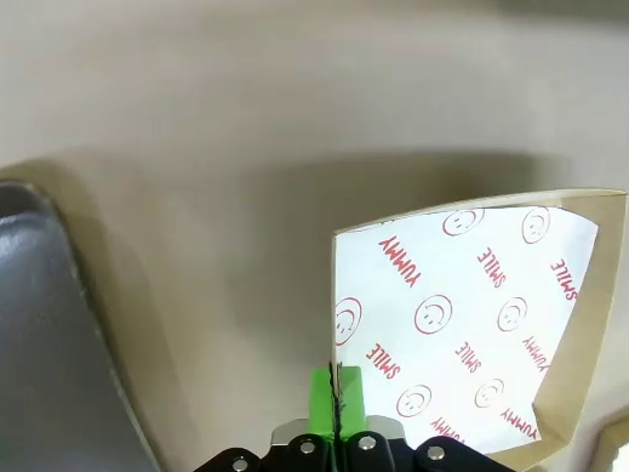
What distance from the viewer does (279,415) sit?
0.23 meters

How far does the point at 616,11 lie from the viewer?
6.53 inches

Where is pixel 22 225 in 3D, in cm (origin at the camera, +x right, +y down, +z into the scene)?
(-14.5, -0.7, 18.4)

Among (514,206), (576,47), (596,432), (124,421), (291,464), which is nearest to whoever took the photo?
(291,464)

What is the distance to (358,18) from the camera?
16.8 cm

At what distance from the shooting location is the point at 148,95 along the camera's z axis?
17.4cm

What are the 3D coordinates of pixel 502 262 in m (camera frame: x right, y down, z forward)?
(0.070, 0.010, 0.154)

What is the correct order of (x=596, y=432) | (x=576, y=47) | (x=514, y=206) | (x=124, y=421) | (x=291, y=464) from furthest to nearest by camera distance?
(x=596, y=432), (x=124, y=421), (x=576, y=47), (x=514, y=206), (x=291, y=464)

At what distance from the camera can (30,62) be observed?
0.538 feet

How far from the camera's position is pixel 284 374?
21.8 cm

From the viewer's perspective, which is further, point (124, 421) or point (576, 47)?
point (124, 421)

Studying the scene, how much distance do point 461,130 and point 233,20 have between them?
109 mm

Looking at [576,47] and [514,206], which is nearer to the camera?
[514,206]

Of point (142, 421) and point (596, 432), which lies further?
point (596, 432)

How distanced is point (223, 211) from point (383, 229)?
0.08 m

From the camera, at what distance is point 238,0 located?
0.536 ft

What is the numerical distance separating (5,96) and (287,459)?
201 millimetres

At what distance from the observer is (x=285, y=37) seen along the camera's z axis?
0.556ft

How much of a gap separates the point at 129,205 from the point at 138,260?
2.6 centimetres

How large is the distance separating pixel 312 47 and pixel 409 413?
0.510 feet

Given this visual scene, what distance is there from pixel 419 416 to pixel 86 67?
209mm

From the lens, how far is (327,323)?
210 mm

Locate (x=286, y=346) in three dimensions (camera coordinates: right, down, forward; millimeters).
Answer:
(-14, 55, 213)
